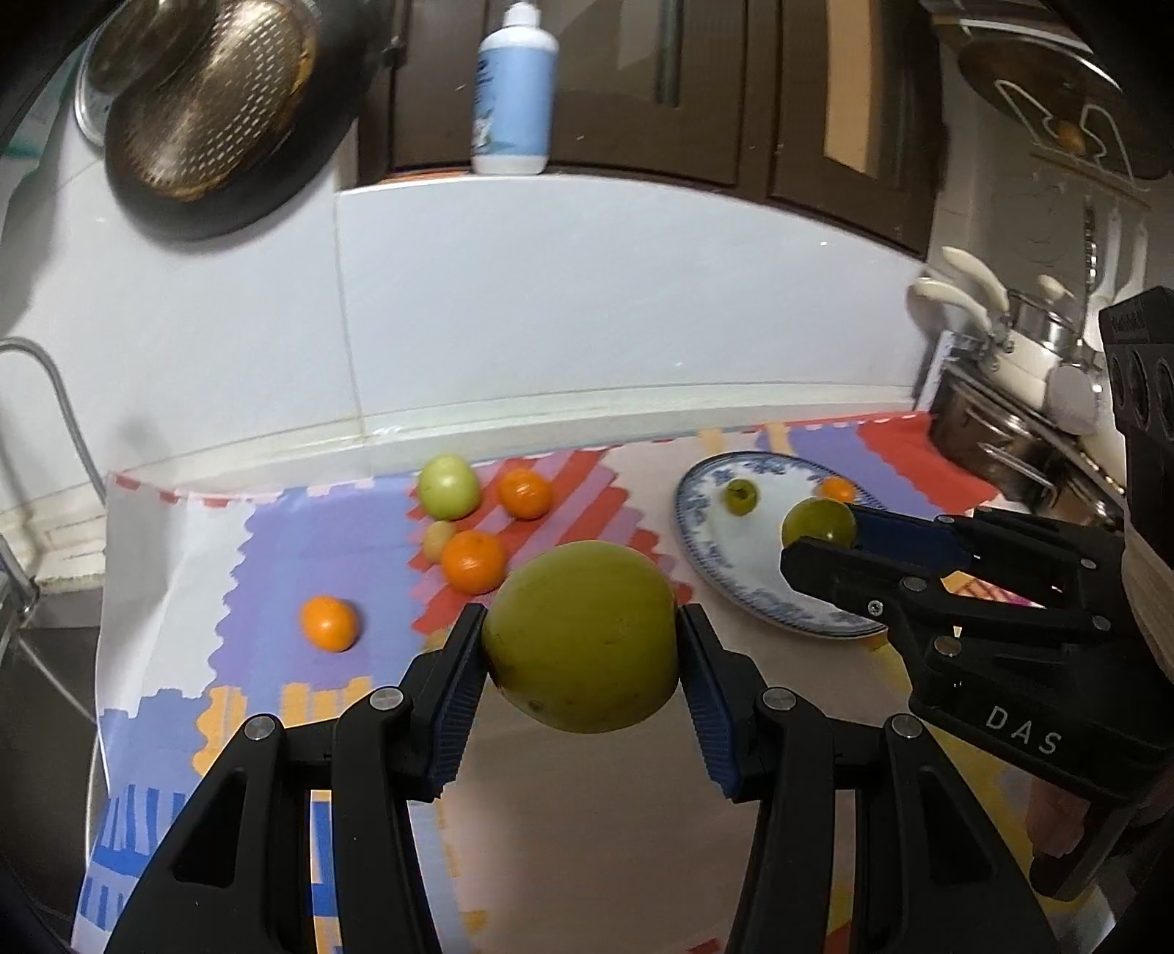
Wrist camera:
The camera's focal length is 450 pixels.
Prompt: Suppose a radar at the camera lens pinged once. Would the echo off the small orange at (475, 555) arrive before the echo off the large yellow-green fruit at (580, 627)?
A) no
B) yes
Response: A) no

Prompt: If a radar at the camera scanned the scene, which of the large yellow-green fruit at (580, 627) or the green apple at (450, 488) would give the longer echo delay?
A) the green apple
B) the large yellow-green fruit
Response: A) the green apple

